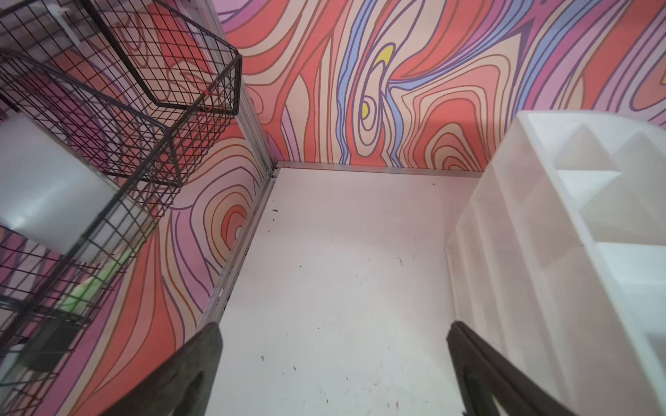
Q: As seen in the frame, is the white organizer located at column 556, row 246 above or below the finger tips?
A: Above.
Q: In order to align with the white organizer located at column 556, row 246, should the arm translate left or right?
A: Right.
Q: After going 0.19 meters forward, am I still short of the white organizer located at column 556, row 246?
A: No.
